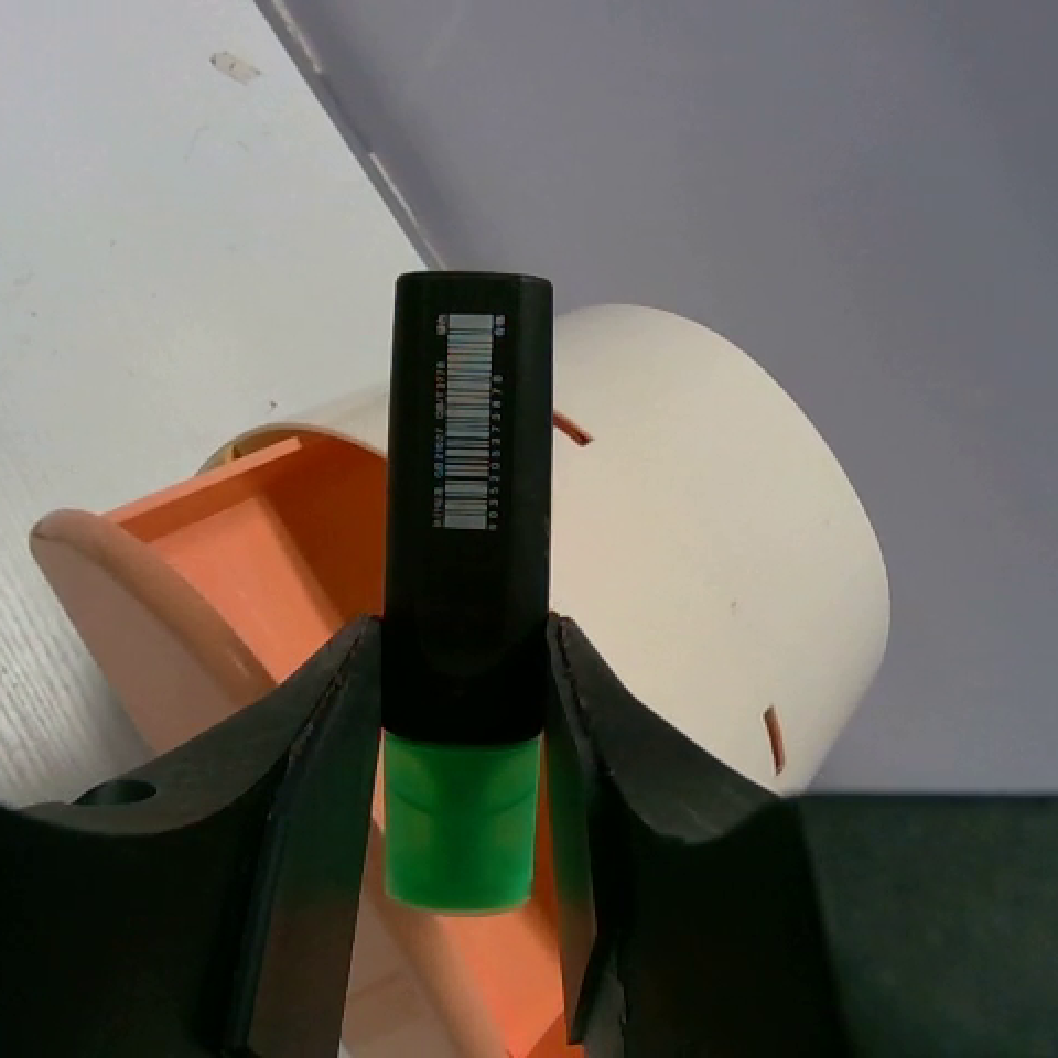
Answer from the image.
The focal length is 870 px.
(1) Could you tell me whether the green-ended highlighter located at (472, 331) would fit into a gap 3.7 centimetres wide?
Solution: yes
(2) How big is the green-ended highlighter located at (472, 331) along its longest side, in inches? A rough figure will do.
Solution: 4 inches
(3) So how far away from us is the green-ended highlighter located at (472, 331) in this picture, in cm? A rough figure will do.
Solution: 14 centimetres
